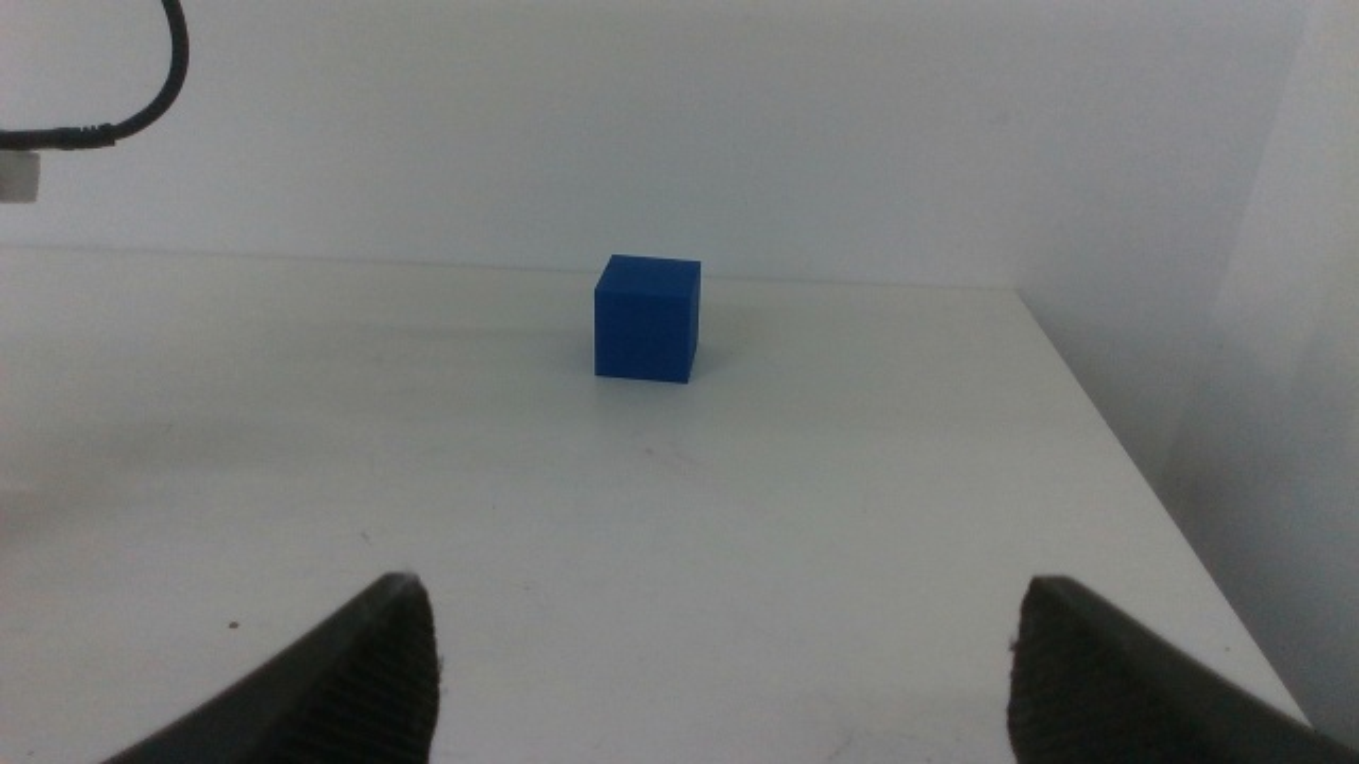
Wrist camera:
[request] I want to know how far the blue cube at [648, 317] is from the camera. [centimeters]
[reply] 48.9
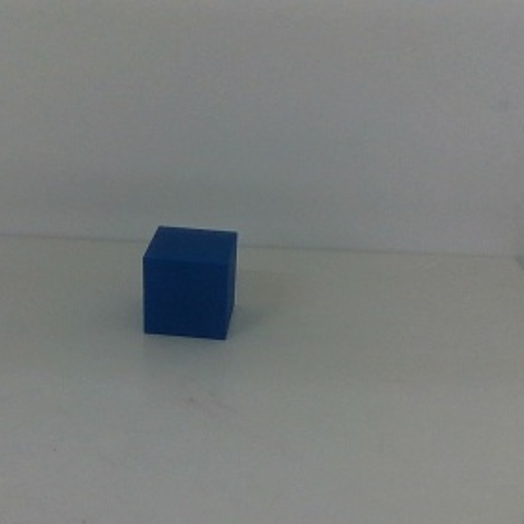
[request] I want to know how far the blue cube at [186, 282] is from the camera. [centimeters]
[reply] 48.8
